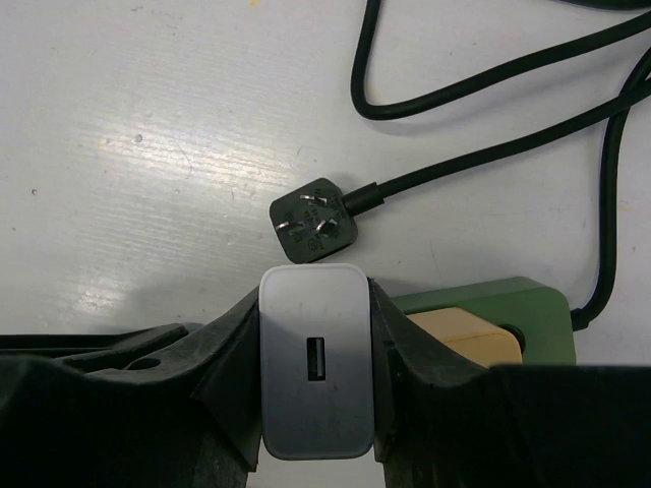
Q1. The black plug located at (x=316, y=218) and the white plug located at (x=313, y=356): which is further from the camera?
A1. black plug

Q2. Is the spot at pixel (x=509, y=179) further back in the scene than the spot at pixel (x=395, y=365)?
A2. Yep

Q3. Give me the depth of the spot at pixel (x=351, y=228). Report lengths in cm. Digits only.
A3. 18.5

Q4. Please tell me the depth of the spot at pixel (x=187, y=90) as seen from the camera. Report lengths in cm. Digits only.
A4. 20.2

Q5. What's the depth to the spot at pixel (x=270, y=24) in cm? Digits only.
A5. 19.9

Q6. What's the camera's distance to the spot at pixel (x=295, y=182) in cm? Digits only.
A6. 20.2

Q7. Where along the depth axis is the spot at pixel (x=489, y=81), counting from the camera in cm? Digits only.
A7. 19.3

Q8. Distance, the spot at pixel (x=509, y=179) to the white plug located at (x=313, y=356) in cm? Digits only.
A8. 14.1

